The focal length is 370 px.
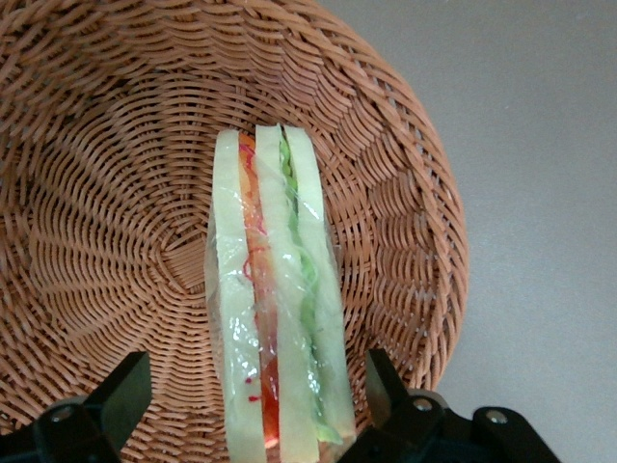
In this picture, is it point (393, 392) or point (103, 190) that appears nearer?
point (393, 392)

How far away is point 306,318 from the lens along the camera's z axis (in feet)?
0.456

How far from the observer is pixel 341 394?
0.136 metres

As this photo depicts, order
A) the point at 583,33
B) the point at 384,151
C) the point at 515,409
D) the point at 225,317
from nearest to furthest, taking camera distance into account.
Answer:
the point at 225,317 → the point at 384,151 → the point at 583,33 → the point at 515,409

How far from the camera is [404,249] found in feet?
0.662

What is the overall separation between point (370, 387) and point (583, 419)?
0.213 metres

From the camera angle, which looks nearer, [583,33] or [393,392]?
[393,392]

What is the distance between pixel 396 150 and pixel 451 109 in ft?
0.221

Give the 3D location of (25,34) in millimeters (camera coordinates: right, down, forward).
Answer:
(-130, -92, 170)

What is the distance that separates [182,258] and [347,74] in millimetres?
138

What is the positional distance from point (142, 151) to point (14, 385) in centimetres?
16.0

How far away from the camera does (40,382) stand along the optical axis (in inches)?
9.05

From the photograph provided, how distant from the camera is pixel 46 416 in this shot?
0.335ft

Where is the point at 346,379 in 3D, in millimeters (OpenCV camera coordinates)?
(13, 54, 140)

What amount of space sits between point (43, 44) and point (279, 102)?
0.113m

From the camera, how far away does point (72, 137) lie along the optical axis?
0.213 m

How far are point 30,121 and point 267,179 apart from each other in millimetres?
145

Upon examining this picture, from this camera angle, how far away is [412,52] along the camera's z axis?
21.2 centimetres

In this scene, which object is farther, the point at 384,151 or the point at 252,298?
the point at 384,151

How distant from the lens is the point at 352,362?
0.765 feet

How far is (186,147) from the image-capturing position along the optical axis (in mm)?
211

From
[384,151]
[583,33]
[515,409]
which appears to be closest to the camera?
[384,151]

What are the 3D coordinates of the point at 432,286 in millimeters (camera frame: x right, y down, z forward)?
(61, 25, 187)
